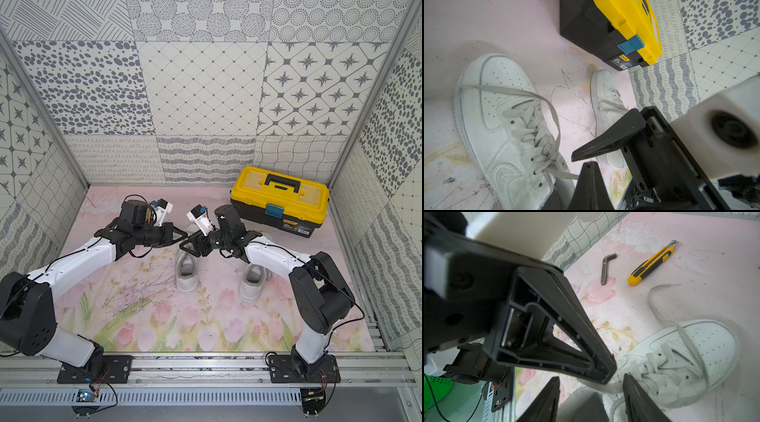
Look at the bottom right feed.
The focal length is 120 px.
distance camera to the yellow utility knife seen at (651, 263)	12 in
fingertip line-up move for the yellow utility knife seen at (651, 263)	Right 6 in, up 2 in
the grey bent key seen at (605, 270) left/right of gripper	Right
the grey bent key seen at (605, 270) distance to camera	16 in
